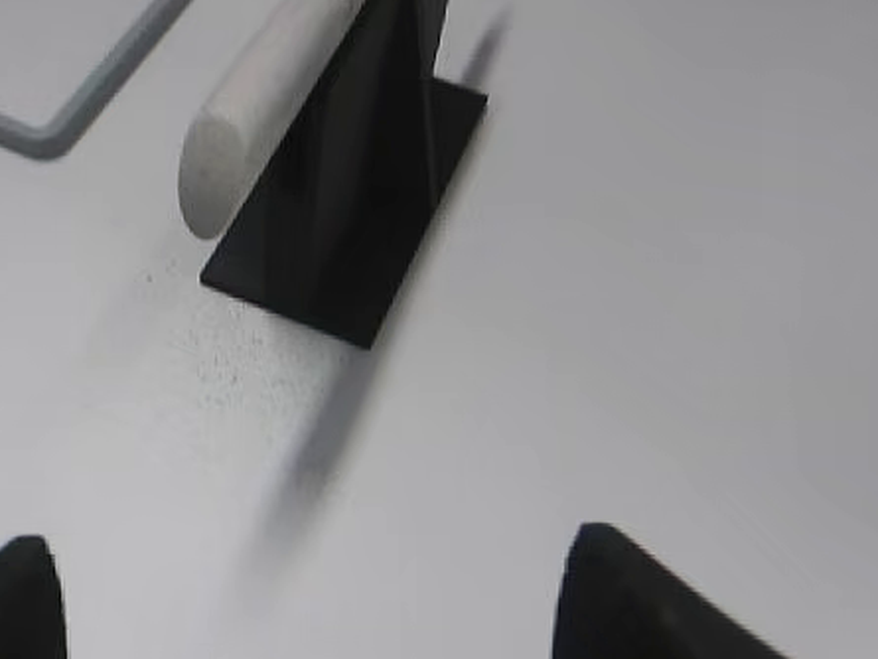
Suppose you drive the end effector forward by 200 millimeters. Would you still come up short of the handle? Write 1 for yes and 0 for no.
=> 0
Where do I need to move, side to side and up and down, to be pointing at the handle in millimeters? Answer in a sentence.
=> In the wrist camera view, aligning the jaws with the handle takes a move of 10 millimeters left and 39 millimeters up.
